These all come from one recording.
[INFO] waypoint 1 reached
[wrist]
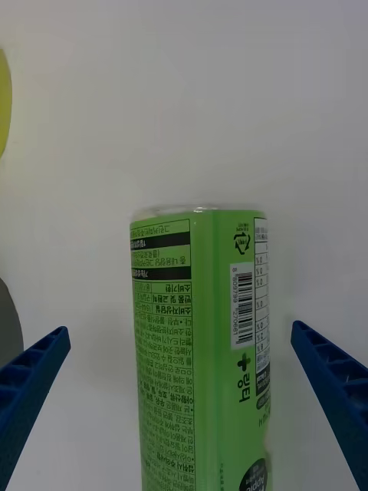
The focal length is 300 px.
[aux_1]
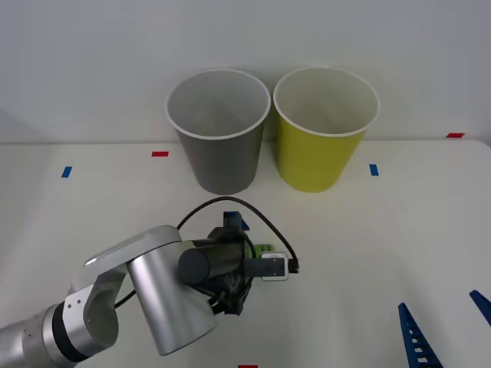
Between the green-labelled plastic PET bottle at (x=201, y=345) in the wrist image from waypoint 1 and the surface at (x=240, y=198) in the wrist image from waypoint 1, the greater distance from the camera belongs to the surface at (x=240, y=198) in the wrist image from waypoint 1.
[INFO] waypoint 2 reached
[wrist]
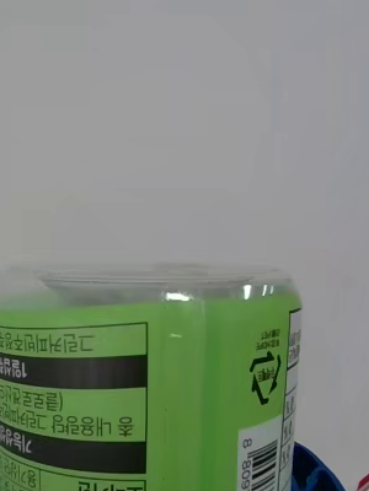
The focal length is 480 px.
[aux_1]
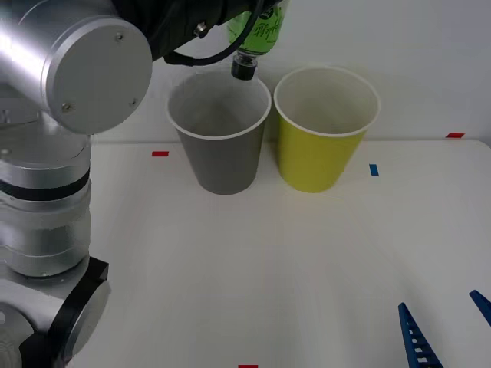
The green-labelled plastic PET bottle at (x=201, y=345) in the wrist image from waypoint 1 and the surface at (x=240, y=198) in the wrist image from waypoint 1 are 88 millimetres apart.
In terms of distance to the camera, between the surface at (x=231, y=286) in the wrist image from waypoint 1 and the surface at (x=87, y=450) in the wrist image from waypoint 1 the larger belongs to the surface at (x=87, y=450) in the wrist image from waypoint 1.
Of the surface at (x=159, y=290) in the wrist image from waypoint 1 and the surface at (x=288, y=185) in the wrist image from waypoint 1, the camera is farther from the surface at (x=288, y=185) in the wrist image from waypoint 1.
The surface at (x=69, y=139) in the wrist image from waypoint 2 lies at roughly 278 millimetres from the camera.
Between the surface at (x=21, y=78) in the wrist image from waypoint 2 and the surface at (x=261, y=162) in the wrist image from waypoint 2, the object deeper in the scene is the surface at (x=261, y=162) in the wrist image from waypoint 2.
